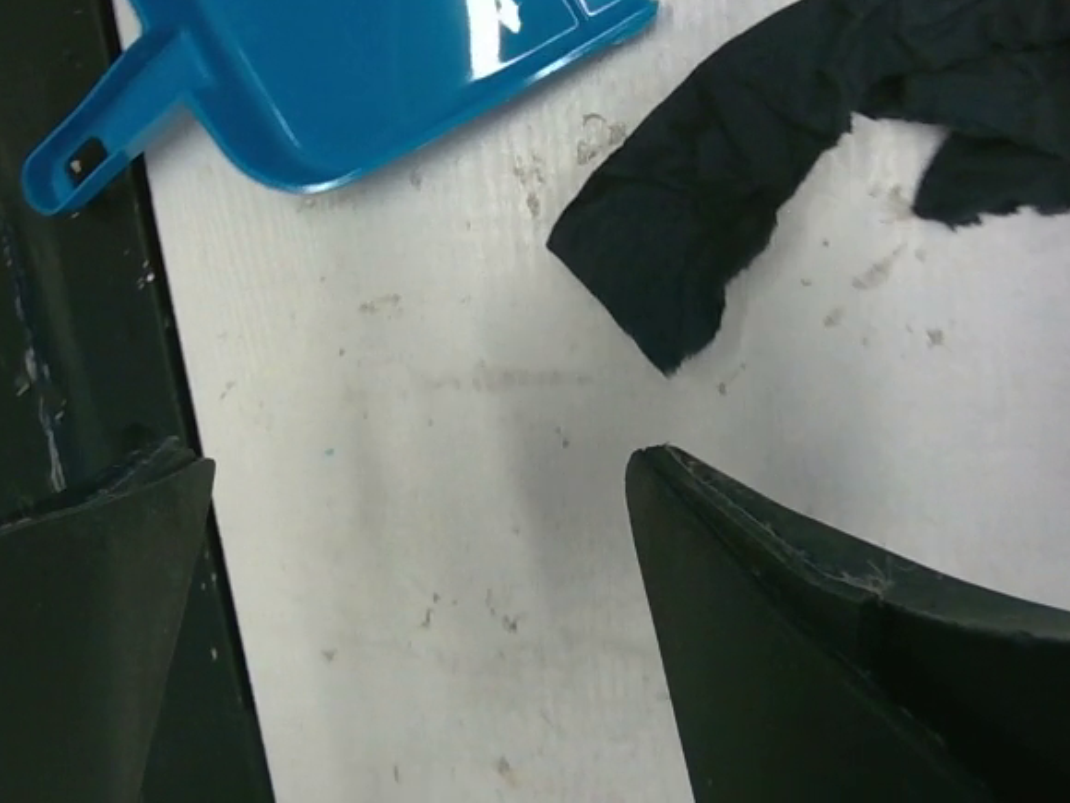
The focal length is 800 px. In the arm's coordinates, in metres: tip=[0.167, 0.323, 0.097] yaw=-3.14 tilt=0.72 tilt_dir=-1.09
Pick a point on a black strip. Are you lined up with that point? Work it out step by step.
Black strip: pixel (834, 120)
Spot straight below the gripper: (533, 352)
Offset right in the image ≈ 0.069 m
Offset up in the image ≈ 0.062 m
Image right, in the arm's axes = (cos(yaw), sin(yaw)) = (cos(-3.14), sin(-3.14)) = (-1.000, -0.002)
Image up, in the arm's axes = (-sin(yaw), cos(yaw)) = (0.002, -1.000)
Move = offset right × image right + offset up × image up = 0.069 × (-1.000, -0.002) + 0.062 × (0.002, -1.000) = (-0.069, -0.062) m
Goal = tip + move = (0.167, 0.323) + (-0.069, -0.062) = (0.098, 0.261) m
Length of the move = √((-0.069)² + (-0.062)²) = 0.093 m
Lined up (within 0.02 m)? 0.093 ≥ 0.02, so no
